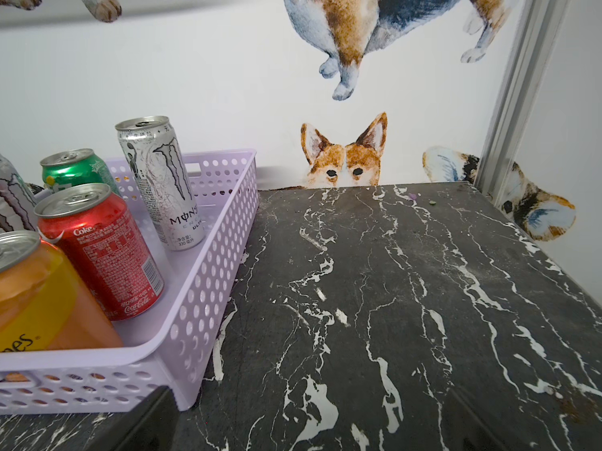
the lavender basket at (86, 379) side-to-side offset relative to the gripper: left 13.8 centimeters
the silver can at (145, 134) side relative to gripper (left/right): left
the silver can at (145, 134) distance along gripper axis: 23.5 centimeters
pre-approach fingertip alignment for the red can at (86, 220): left 17.9 centimeters, up 0.8 centimeters
the red can at (86, 220) distance along gripper axis: 13.6 centimeters
gripper advance to level with the lavender basket at (86, 379): 5.0 centimeters
the orange can at (13, 299) lateral offset relative to the gripper: left 17.8 centimeters
Cam-frame fingertip up/down to face the silver can at (145, 134): up
